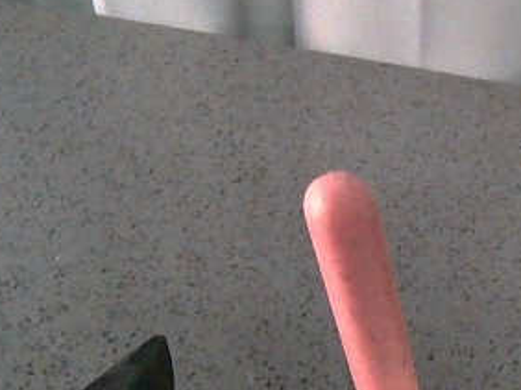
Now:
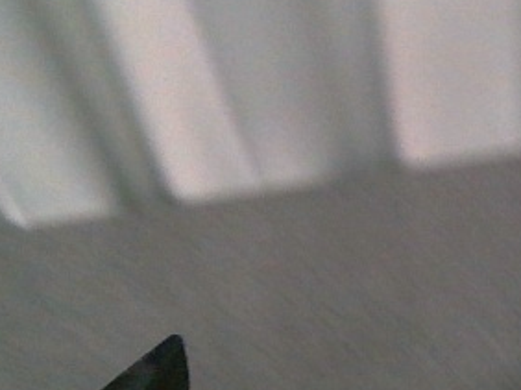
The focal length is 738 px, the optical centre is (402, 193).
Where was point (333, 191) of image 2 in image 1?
[515, 98]
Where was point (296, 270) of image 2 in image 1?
[435, 190]
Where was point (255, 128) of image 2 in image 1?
out of view
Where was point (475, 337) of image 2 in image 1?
out of view
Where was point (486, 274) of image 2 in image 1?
out of view
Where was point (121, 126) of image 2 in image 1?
out of view
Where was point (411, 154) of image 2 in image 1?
out of view
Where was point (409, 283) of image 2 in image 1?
out of view
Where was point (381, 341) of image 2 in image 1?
out of view
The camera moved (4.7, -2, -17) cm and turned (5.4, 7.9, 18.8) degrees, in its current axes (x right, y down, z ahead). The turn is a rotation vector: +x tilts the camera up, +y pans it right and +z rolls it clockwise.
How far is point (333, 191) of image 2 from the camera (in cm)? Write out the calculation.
Match in image 1: (515, 98)
Lens distortion: small
Corrected for the turn = (515, 98) rotated by (-5.4, -7.9, -18.8) degrees = (389, 153)
Parallax in x = 389 - 333 = 56 px
Pixels from centre = 389 - 402 = -13 px
Depth = (focal length * move right - pixels from centre * move ahead) / parallax = (738 * 4.7 - (-13) * (-17)) / 56 = (3468.6 - 221) / 56 = 3247.6 / 56 = 58.0 cm
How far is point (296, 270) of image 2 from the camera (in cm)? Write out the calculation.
Match in image 1: (435, 190)
Lens distortion: small
Corrected for the turn = (435, 190) rotated by (-5.4, -7.9, -18.8) degrees = (343, 265)
Parallax in x = 343 - 296 = 47 px
Pixels from centre = 343 - 402 = -59 px
Depth = (focal length * move right - pixels from centre * move ahead) / parallax = (738 * 4.7 - (-59) * (-17)) / 47 = (3468.6 - 1003) / 47 = 2465.6 / 47 = 52.5 cm
